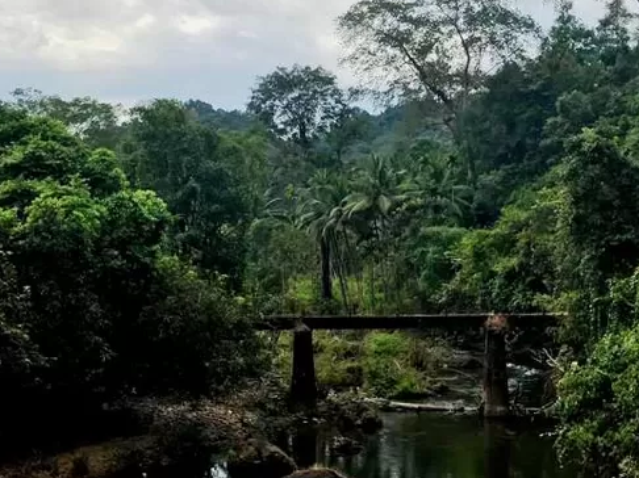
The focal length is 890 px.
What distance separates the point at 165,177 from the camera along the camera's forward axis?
3643 centimetres

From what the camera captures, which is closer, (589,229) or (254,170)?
(589,229)

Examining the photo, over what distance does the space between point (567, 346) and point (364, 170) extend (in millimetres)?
23595

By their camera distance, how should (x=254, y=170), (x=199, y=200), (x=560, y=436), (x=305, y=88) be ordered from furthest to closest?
(x=305, y=88), (x=254, y=170), (x=199, y=200), (x=560, y=436)

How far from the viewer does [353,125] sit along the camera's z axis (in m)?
60.9

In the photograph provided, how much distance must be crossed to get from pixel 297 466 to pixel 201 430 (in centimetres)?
240

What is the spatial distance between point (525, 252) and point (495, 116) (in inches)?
678

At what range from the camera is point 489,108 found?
4549 cm

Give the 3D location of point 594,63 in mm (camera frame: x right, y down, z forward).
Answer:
(13985, -8888, 45270)

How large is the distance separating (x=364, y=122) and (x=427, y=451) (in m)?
41.9

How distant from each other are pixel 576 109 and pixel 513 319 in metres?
18.2

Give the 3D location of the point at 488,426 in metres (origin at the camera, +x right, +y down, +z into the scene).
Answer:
(4.83, 5.35, 25.10)

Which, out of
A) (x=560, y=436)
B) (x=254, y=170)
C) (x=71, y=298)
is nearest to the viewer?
(x=560, y=436)

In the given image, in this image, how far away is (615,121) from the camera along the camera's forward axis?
38615mm

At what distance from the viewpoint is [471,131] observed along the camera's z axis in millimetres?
46116

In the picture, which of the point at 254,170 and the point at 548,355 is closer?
the point at 548,355

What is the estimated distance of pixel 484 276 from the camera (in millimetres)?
33853

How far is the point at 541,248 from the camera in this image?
27556mm

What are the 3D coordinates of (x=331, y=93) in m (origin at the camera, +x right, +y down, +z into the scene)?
(0.88, -9.95, 61.53)

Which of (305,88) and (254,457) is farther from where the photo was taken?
(305,88)

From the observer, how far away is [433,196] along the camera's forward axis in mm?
43723

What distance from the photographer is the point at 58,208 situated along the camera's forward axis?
19.2 meters

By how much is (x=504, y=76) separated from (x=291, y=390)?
24.8m
